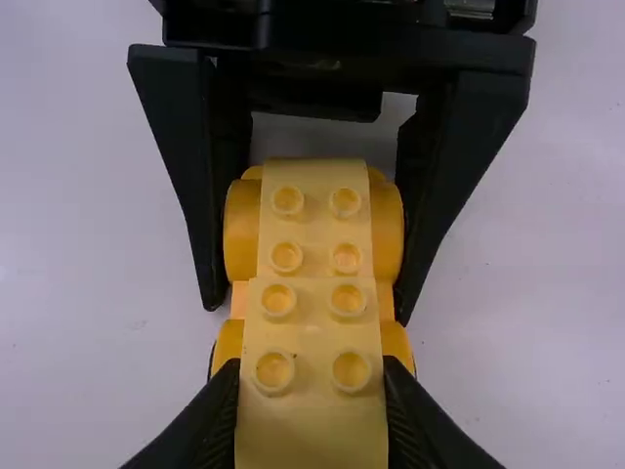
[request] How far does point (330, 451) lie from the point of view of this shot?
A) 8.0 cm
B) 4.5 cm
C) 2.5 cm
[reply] A
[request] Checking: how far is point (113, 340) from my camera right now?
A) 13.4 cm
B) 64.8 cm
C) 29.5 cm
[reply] A
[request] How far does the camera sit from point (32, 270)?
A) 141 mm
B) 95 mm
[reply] A
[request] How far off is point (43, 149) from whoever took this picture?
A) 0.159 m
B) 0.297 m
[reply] A
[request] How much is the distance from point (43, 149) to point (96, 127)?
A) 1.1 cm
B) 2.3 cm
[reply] B
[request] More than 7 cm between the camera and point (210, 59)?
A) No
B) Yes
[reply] B
